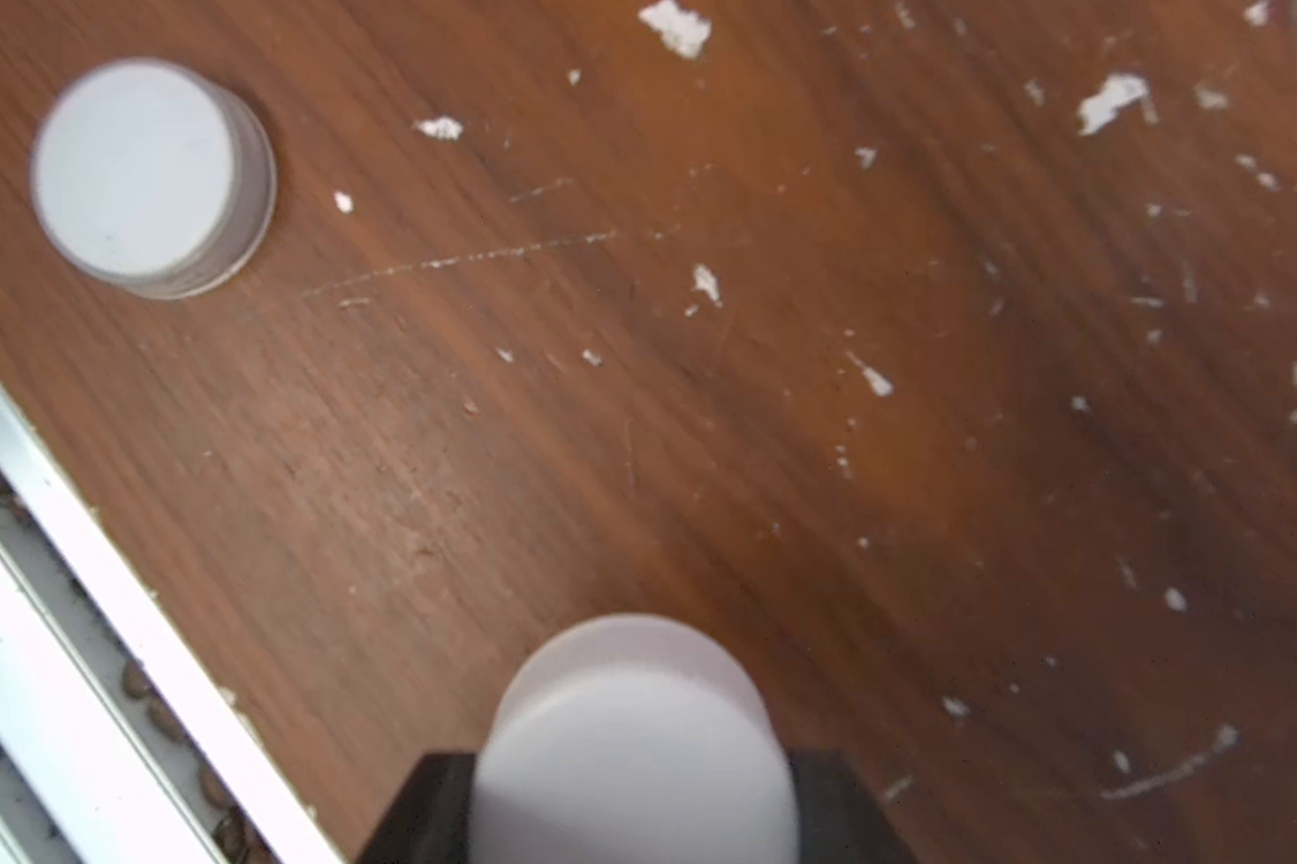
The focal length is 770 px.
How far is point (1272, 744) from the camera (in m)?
0.143
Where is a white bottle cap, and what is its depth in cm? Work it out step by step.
Pixel: (157, 159)
Edges: (112, 282), (195, 74)
Span in the image = sqrt((195 - 112)^2 + (282 - 74)^2) = 224 px
Actual span ≈ 4.0 cm
Depth = focal length * actual span / span in the image = 770 * 4.0 / 224 = 13.8 cm
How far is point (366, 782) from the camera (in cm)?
14.7
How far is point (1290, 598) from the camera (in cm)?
14.6
